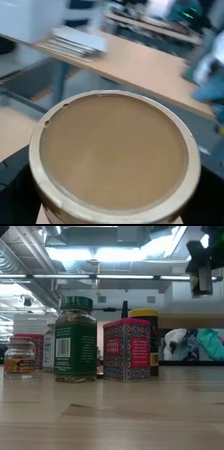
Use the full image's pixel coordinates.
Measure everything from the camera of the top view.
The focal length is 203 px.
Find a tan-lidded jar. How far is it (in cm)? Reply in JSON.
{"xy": [114, 155], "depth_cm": 8.2}
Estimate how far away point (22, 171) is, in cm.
6.7
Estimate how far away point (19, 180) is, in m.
0.064
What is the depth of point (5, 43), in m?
2.740
